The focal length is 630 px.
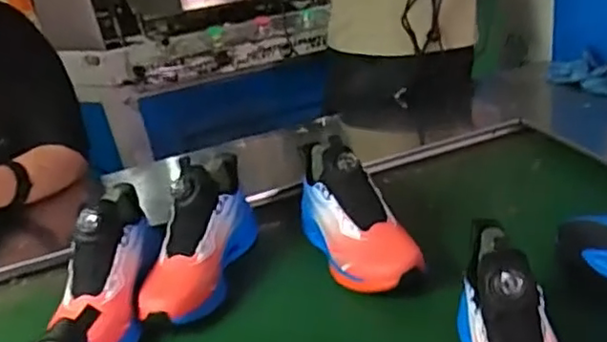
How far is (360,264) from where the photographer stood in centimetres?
75.0

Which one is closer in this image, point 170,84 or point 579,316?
point 579,316

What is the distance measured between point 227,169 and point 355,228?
21.5cm

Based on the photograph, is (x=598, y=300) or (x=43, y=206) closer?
(x=598, y=300)

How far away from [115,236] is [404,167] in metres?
0.495

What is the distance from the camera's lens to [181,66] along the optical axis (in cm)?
148.2

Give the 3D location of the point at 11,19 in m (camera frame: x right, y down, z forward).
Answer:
(-0.462, -0.239, 1.067)

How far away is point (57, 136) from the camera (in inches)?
44.81

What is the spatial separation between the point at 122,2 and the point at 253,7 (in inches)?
18.01

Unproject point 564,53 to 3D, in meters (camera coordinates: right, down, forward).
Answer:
(0.529, -0.239, 1.254)

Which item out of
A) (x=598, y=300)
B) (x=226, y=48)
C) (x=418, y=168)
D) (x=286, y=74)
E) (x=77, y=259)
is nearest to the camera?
(x=598, y=300)

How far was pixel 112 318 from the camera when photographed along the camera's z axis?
713mm

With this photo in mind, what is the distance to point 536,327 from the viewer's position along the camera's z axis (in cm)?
54.0

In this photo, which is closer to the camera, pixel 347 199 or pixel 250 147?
pixel 347 199

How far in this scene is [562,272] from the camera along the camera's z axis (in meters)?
0.709

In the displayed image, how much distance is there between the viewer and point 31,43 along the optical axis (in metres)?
1.090

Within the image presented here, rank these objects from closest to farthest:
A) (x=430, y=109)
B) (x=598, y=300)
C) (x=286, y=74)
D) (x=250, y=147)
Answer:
(x=598, y=300)
(x=430, y=109)
(x=286, y=74)
(x=250, y=147)

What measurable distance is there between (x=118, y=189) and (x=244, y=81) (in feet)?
2.802

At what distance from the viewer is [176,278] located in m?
0.755

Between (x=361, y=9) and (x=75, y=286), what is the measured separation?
741 mm

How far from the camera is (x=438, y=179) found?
0.973m

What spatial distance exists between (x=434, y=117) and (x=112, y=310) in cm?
71.0

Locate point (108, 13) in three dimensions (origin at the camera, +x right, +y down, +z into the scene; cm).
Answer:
(-56.8, -45.7, 194.2)
